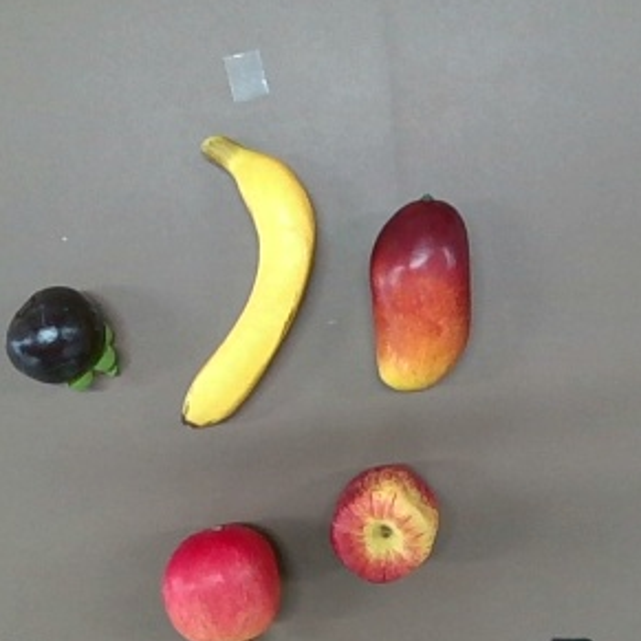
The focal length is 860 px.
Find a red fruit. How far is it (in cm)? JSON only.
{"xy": [221, 573], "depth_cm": 54.1}
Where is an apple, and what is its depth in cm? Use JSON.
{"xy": [386, 507], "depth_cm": 53.6}
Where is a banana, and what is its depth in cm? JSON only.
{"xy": [274, 197], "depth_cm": 53.5}
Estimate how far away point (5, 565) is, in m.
0.605
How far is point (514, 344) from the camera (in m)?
0.573
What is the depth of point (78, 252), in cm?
57.1
